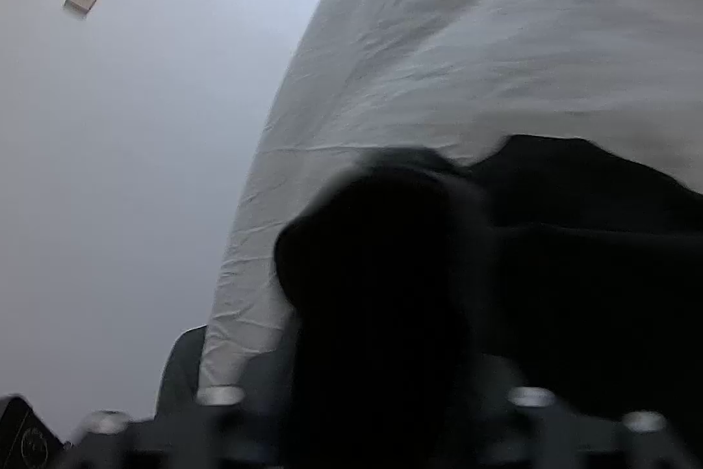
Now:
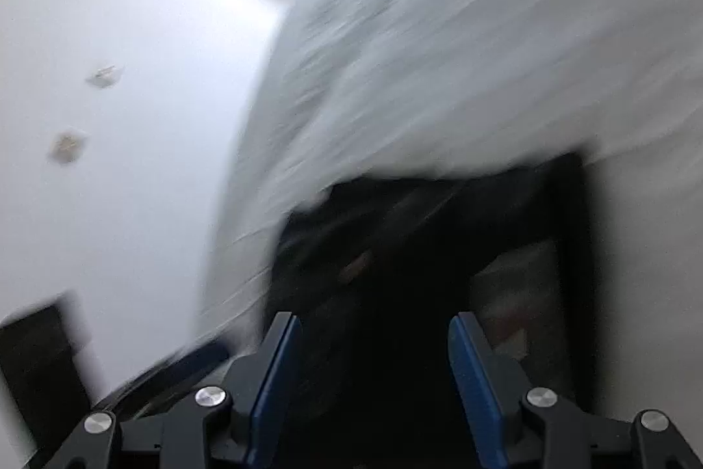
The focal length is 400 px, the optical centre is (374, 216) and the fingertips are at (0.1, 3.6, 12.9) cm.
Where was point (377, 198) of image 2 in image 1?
[588, 174]
